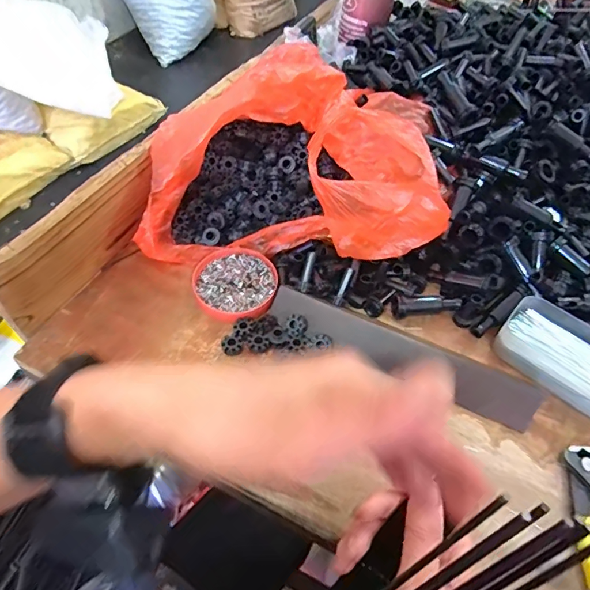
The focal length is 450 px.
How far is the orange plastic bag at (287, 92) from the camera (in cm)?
45.0
